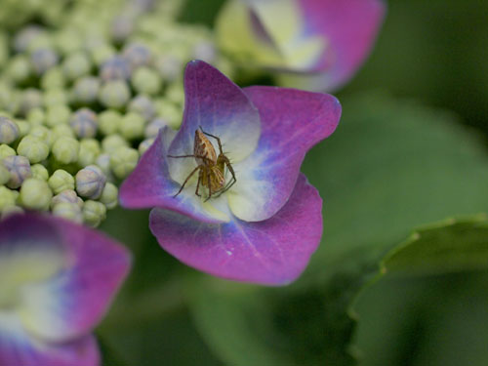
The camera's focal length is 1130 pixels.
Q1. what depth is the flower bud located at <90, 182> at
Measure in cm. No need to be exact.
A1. 16 centimetres

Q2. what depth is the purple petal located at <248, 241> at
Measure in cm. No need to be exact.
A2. 16 centimetres

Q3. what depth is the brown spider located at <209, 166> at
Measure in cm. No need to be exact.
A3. 16 centimetres

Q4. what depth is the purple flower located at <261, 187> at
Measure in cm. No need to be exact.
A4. 17 centimetres

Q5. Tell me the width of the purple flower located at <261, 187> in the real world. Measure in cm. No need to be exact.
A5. 3 centimetres

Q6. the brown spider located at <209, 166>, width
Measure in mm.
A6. 9 millimetres

